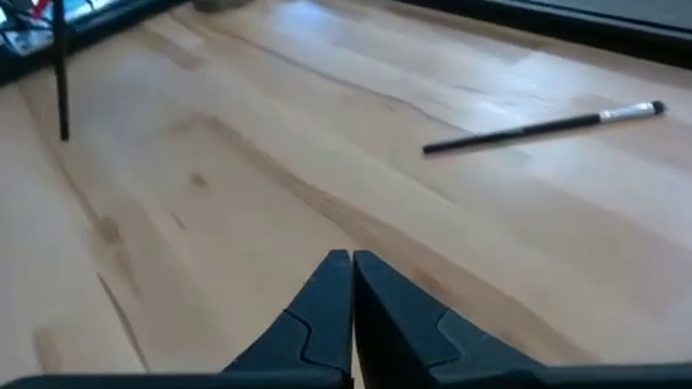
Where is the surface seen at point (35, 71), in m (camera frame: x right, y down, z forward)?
(-0.374, -0.148, 0.539)

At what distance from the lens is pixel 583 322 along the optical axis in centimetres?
20.0

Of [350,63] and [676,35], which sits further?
[350,63]

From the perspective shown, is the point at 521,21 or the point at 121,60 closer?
the point at 521,21

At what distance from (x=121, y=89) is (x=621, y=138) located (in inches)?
16.71

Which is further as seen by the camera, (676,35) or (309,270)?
(676,35)

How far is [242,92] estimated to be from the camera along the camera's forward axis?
400mm

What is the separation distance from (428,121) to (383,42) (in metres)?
0.13

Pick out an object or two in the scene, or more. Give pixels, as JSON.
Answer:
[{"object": "thin brush", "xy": [63, 38]}]

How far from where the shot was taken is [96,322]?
243mm

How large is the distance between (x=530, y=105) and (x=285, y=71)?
20.5 cm

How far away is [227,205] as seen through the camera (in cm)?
29.5

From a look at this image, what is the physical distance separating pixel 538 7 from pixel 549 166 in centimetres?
17.0

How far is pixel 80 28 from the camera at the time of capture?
1.847 feet

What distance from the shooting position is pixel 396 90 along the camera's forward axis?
357mm

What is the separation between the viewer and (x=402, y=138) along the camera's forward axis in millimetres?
314

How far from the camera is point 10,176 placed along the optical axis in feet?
1.22

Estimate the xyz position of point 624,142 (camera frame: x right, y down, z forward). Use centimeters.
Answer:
(15.5, -2.9, 27.3)
